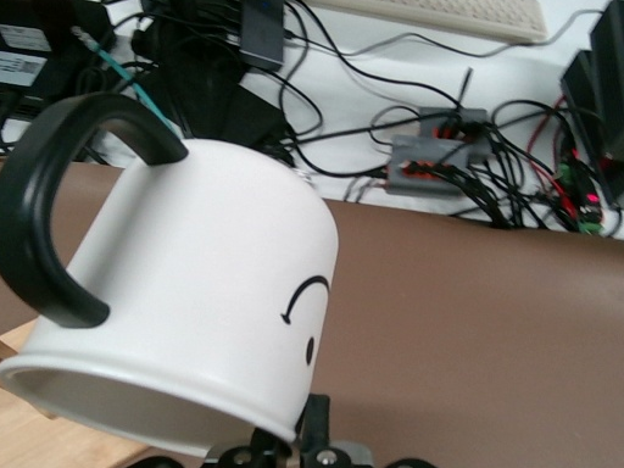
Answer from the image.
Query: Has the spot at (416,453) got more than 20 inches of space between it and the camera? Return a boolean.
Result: false
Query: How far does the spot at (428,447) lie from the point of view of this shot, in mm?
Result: 416 millimetres
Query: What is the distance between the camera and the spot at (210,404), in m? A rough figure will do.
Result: 0.11 metres
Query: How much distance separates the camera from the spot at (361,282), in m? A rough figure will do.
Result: 0.50 metres
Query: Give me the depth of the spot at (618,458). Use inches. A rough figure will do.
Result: 17 inches
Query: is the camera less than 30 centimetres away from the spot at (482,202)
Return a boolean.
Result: false
